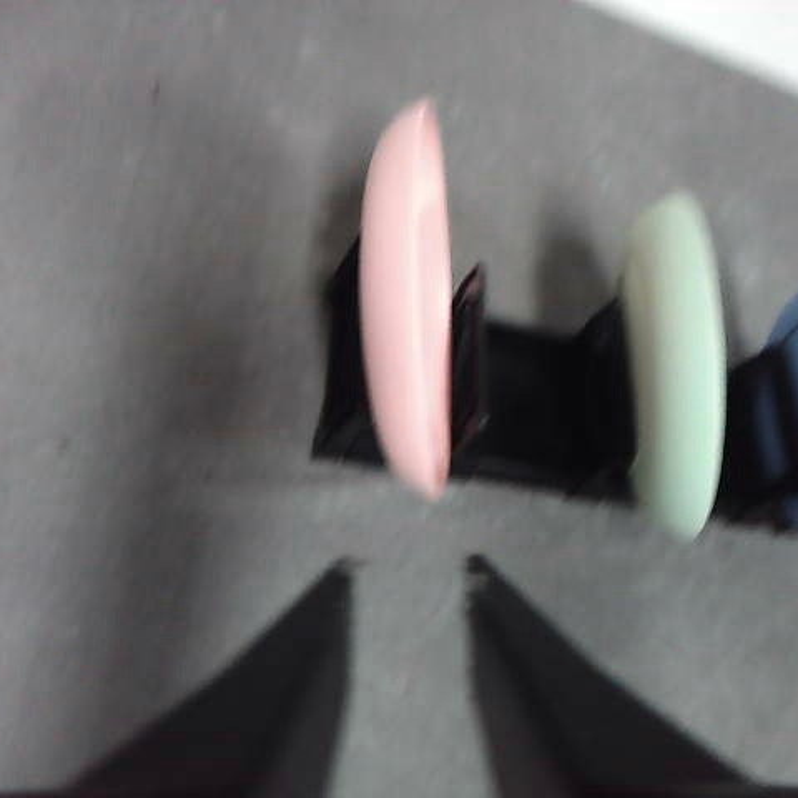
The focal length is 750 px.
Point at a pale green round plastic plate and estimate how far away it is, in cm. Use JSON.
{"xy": [670, 283], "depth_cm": 37.2}
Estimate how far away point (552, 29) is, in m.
0.67
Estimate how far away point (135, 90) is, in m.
0.48
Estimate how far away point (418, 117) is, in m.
0.34
